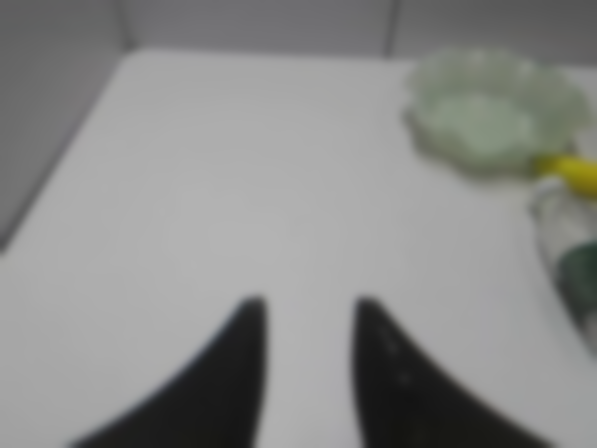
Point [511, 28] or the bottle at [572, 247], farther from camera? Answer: point [511, 28]
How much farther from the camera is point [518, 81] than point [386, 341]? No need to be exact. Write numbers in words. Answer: forty-nine centimetres
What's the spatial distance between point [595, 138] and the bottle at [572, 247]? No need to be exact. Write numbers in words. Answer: twenty-three centimetres
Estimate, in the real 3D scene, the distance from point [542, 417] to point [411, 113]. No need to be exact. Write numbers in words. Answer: thirty-eight centimetres
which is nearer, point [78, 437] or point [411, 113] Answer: point [78, 437]
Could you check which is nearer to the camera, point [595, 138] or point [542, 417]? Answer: point [542, 417]
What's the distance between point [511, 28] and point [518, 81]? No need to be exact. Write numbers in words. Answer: twelve centimetres
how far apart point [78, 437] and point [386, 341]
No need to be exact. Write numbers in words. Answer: thirty-two centimetres
